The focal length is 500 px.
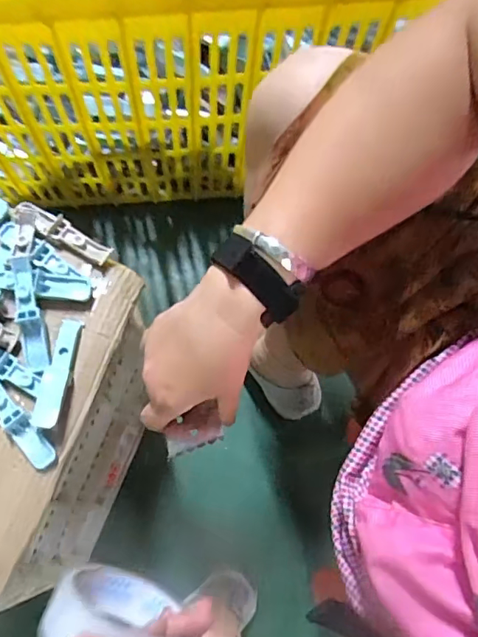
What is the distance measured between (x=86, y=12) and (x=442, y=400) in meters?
0.441

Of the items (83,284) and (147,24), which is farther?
(147,24)

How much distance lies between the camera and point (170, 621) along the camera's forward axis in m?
0.264

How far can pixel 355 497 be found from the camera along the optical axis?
0.386m

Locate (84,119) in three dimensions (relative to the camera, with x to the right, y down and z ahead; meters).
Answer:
(-0.193, -0.241, 0.651)

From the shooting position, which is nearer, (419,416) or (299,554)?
(419,416)

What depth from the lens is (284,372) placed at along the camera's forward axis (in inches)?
26.24

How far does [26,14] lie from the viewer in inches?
18.63

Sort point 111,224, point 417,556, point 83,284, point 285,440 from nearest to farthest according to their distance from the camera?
point 417,556, point 83,284, point 285,440, point 111,224

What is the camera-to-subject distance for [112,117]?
679 millimetres

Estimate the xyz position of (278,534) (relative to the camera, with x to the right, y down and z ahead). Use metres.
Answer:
(0.055, 0.301, 0.666)

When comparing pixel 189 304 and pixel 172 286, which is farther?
pixel 172 286

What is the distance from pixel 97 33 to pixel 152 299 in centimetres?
38.0

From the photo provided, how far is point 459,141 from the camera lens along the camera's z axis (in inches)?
12.48

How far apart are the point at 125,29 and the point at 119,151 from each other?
0.216 m

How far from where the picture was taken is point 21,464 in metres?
0.395

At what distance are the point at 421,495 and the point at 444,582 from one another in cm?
5.4

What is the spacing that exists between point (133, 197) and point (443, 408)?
65.7cm

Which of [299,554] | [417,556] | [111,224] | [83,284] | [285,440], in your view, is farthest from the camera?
[111,224]

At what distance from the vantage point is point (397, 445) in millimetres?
343

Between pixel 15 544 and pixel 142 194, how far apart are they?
0.602m

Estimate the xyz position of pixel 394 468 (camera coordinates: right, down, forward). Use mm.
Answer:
(108, 106, 349)

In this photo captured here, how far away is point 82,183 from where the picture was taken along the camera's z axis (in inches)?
31.87
